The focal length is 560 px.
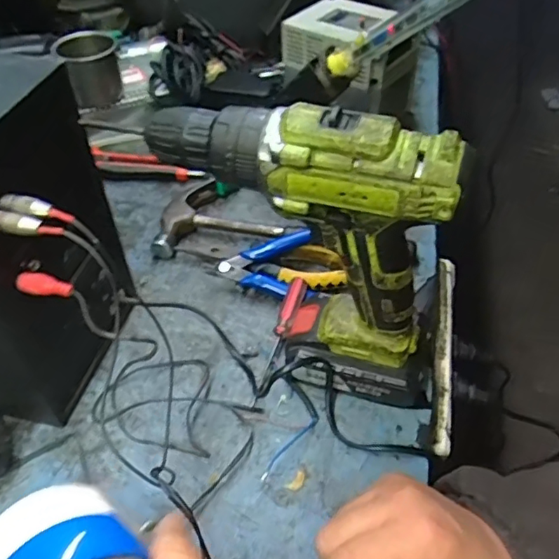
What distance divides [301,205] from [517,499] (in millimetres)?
229

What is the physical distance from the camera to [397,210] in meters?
0.301

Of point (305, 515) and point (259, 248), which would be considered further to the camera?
point (259, 248)

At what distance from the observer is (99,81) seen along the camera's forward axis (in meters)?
0.638

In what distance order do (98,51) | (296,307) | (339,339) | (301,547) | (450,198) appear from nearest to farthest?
(450,198)
(301,547)
(339,339)
(296,307)
(98,51)

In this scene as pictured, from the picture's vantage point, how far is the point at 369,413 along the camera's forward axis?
0.424 m

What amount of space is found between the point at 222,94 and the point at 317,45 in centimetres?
14.9

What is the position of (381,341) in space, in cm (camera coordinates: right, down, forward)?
(7.4, 4.4, 39.9)

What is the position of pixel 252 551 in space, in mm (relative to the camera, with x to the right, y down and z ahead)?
(-17, 175, 356)

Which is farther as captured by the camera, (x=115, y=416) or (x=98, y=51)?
(x=98, y=51)

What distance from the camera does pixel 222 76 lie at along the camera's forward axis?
0.758 m

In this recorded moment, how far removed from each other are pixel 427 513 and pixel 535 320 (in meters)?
1.433

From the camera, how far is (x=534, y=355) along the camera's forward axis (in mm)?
1455

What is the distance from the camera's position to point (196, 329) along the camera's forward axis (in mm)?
480

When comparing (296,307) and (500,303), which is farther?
(500,303)

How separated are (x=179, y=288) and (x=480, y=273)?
4.206ft

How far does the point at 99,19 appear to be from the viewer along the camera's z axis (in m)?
0.775

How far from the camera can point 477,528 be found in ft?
1.026

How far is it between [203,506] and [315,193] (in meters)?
0.225

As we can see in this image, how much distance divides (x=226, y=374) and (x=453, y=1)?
36.9 centimetres

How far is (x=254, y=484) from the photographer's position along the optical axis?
388 mm

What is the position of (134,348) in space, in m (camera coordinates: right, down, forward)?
(-0.122, 0.059, 0.469)

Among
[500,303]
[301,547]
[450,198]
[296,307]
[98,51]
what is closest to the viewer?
[450,198]
